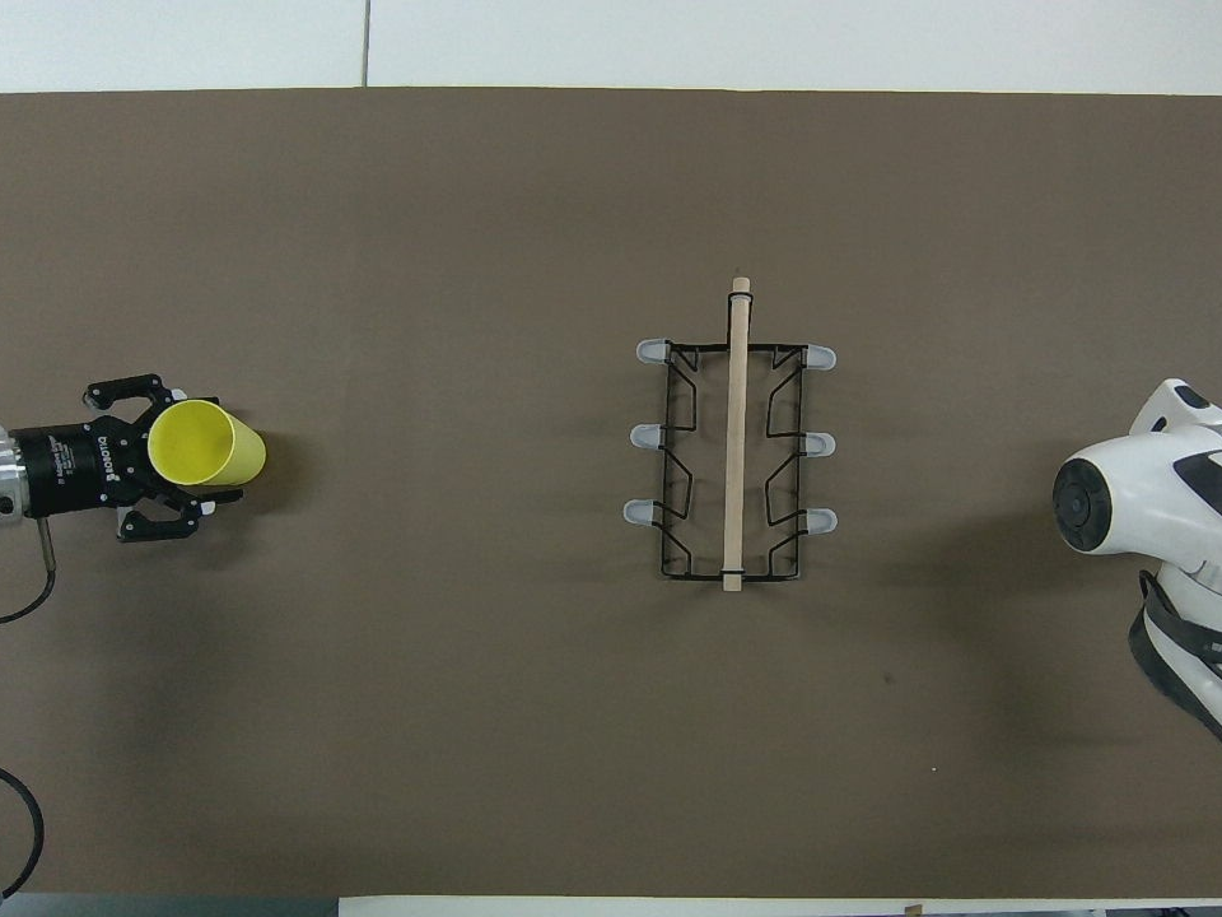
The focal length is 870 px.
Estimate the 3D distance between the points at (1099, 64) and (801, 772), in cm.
78.0
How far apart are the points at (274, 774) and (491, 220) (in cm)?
57.2
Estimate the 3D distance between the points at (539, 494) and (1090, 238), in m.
0.61
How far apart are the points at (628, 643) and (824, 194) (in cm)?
49.0
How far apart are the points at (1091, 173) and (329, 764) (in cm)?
94.3
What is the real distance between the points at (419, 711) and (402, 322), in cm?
38.1
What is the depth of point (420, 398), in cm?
86.9
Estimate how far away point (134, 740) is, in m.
0.82
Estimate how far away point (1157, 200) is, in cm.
88.6
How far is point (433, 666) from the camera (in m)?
0.84
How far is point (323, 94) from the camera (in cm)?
89.4
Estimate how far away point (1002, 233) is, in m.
0.89
